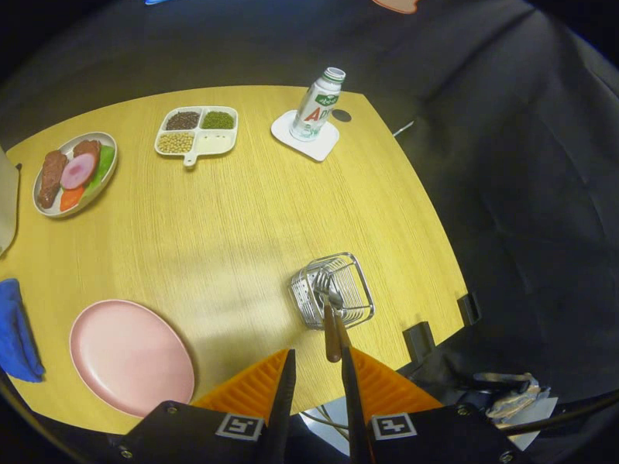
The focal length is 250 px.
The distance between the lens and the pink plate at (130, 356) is 256 millimetres.
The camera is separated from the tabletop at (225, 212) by 415 millimetres.
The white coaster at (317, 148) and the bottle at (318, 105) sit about 122 millimetres from each other.
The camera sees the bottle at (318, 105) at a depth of 434 millimetres.
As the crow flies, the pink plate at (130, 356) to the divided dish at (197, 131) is 483 millimetres.
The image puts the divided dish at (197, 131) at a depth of 454 millimetres.
